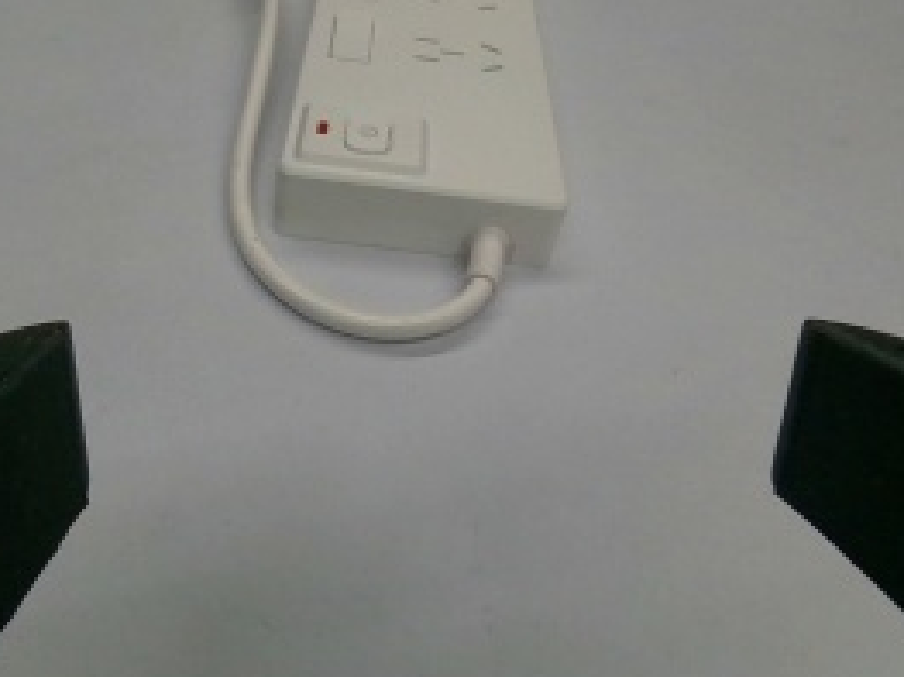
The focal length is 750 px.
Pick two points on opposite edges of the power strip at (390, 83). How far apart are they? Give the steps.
Physical size ≈ 8.3 cm
Endpoints: (301, 73), (547, 101)
Size in pixels = √((547 − 301)² + (101 − 73)²) = 248 px
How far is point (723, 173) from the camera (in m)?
0.278
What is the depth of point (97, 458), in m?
0.175
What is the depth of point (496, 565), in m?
0.171
